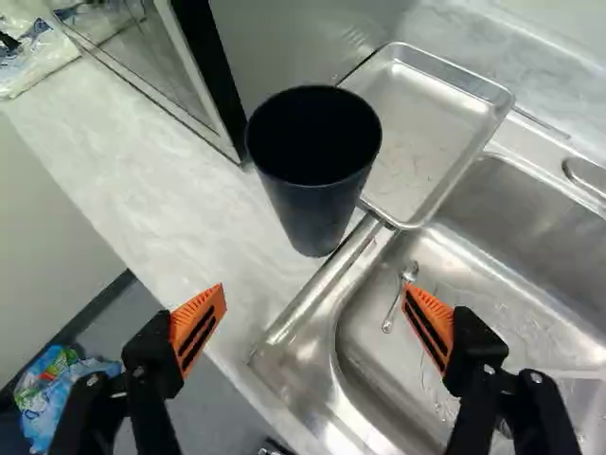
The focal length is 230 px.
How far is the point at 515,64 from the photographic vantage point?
345 millimetres

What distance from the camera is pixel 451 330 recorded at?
0.405 ft

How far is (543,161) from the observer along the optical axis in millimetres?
337

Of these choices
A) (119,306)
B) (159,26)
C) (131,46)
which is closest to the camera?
(159,26)

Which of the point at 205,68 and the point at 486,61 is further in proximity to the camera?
the point at 486,61

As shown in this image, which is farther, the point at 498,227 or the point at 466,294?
the point at 466,294

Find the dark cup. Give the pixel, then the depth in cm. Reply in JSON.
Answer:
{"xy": [308, 204], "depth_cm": 15.0}

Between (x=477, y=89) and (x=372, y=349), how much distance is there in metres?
0.501

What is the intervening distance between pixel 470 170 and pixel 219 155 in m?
0.402

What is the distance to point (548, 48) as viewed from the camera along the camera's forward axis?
0.310m

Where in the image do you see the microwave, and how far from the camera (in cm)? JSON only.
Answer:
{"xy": [180, 76], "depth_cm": 21.8}

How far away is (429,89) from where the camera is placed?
0.394 meters

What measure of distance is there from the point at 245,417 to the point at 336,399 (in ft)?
2.984

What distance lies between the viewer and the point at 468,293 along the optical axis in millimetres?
469

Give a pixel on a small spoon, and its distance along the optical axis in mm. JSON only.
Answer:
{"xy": [390, 318], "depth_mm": 463}

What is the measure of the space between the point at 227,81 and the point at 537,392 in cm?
30.0

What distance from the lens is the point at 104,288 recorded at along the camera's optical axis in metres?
1.094

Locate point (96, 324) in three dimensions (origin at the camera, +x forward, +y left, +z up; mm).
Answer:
(1049, 1020, -406)

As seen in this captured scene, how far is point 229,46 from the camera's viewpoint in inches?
7.51

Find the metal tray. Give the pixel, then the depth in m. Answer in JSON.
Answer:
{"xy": [431, 119], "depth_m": 0.366}

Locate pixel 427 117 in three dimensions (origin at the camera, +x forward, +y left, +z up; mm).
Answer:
(369, -189, 199)
